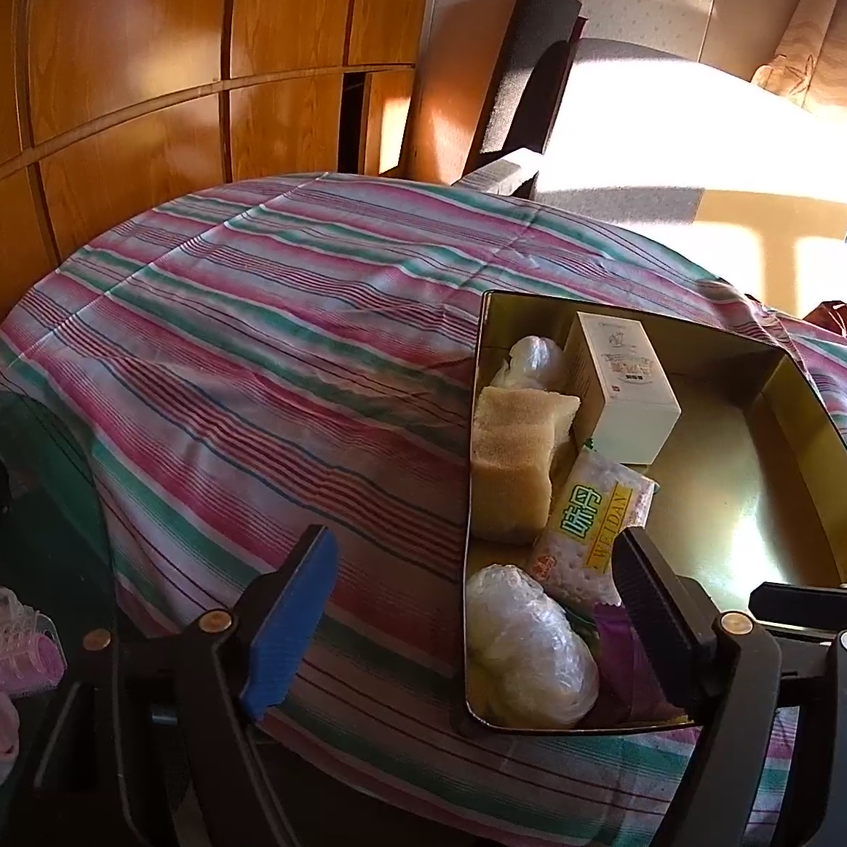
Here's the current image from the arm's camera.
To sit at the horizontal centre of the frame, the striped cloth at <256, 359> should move right.
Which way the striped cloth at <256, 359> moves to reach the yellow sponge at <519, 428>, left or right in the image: right.
